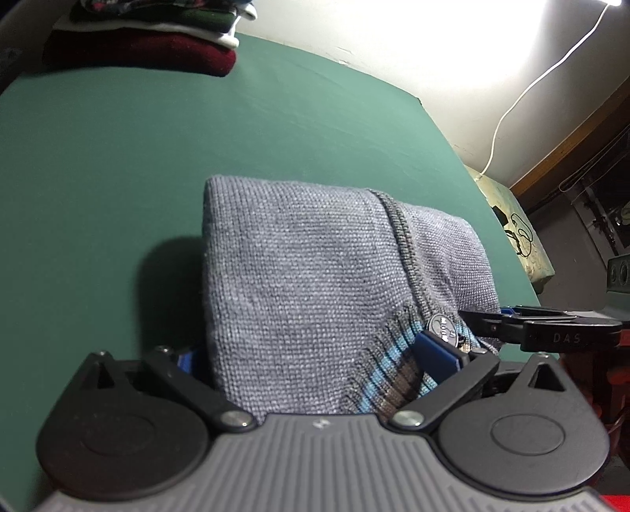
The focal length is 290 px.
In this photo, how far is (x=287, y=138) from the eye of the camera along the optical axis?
0.29 meters

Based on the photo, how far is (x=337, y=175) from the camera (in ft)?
0.96

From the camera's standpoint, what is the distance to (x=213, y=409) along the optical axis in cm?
6.3

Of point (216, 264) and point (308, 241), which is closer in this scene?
point (216, 264)

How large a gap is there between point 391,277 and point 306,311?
63mm

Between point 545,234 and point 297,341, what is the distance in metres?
2.87

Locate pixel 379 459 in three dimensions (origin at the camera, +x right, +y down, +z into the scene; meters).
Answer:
(0.011, 0.039, 0.048)

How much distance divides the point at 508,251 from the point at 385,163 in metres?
0.28

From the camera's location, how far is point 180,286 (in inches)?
6.31

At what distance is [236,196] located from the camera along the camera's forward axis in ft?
0.45

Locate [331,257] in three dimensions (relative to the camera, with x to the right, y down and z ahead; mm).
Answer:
(4, -2, 150)

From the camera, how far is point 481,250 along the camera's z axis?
0.25 metres

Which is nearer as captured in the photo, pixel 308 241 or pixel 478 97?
pixel 308 241

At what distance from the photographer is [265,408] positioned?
0.316ft

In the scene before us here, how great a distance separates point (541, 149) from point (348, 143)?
1258mm

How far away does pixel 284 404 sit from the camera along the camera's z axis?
0.10 meters

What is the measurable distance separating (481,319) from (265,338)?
6.46 inches

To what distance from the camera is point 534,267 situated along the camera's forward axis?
86.8 centimetres

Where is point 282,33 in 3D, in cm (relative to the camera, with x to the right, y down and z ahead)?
(-8.1, -45.0, 44.7)

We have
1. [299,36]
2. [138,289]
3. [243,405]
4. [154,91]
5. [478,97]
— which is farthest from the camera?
[478,97]

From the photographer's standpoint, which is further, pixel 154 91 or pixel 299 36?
pixel 299 36

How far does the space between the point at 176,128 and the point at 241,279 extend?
18.9cm

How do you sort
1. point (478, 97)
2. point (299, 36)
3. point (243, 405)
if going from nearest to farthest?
point (243, 405), point (299, 36), point (478, 97)
